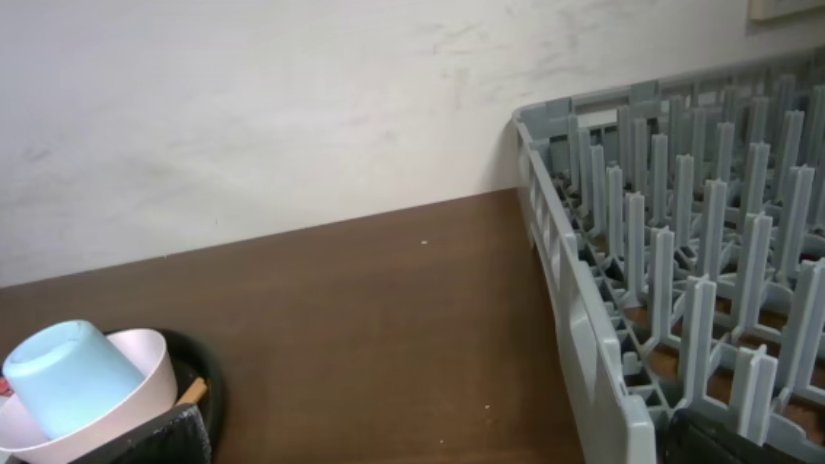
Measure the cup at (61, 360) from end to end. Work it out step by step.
Physical span: about 7.4 cm
Edge pixels: (39, 331), (102, 415)
Apparent span = sqrt((102 - 39)^2 + (415 - 331)^2) = 105 px
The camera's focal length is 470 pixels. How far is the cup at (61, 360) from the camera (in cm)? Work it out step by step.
Distance = focal length * physical span / apparent span = 470 * 7.4 / 105 = 33.1 cm
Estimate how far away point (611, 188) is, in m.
0.402
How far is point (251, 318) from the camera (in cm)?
47.6
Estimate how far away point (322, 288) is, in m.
0.497
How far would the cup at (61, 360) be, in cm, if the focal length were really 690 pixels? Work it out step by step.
Distance = focal length * physical span / apparent span = 690 * 7.4 / 105 = 48.6 cm
